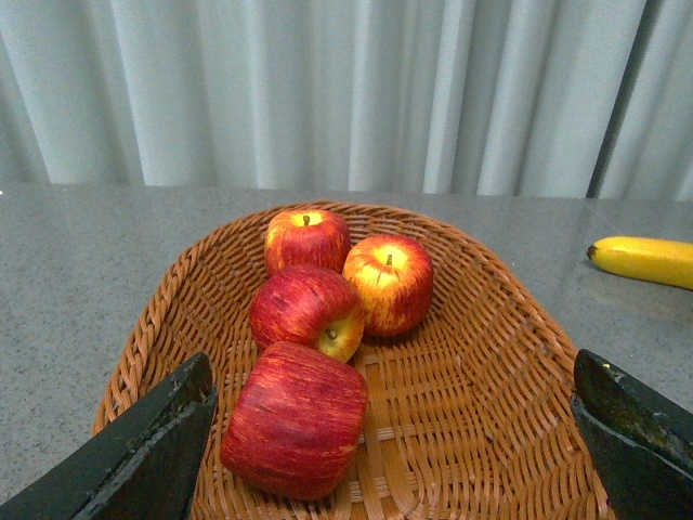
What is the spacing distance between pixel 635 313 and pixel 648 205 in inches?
12.45

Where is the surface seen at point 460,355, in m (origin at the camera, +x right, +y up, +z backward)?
(0.081, -0.063, -0.304)

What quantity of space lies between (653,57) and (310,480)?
0.642 metres

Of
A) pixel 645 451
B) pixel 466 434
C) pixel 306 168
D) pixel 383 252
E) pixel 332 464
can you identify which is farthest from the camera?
pixel 306 168

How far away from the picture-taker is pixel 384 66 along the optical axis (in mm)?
556

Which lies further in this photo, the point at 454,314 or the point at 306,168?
the point at 306,168

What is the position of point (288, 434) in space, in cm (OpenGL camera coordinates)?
(-2.4, -7.1, -18.2)

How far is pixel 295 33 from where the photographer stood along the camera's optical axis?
1.792ft

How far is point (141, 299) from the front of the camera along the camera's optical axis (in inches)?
14.90

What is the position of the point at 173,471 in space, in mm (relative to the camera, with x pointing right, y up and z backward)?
(-32, -38, -80)

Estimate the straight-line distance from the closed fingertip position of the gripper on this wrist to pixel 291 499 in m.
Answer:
0.152

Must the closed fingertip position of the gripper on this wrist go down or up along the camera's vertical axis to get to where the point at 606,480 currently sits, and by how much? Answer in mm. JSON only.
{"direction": "down", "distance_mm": 21}

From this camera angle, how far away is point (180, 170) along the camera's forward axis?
24.52 inches

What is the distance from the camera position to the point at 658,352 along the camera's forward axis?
33.4 centimetres

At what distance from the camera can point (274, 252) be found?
0.327m

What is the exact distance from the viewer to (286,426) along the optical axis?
18.2cm

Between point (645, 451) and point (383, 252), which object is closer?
point (645, 451)

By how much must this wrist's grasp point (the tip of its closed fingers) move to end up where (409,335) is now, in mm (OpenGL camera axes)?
(40, -31, -229)

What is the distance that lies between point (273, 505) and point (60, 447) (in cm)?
13.5

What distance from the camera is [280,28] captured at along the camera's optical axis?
535 millimetres

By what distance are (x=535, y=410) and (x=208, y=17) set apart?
581 mm

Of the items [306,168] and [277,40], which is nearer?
[277,40]

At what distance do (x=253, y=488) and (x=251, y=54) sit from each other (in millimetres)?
499

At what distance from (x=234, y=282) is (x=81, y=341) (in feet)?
0.405

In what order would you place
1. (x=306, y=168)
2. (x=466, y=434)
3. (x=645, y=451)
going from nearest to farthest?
(x=645, y=451)
(x=466, y=434)
(x=306, y=168)

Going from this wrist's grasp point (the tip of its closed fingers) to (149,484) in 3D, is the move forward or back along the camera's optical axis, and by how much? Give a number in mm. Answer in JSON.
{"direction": "back", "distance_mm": 30}

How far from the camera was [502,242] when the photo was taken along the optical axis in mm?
495
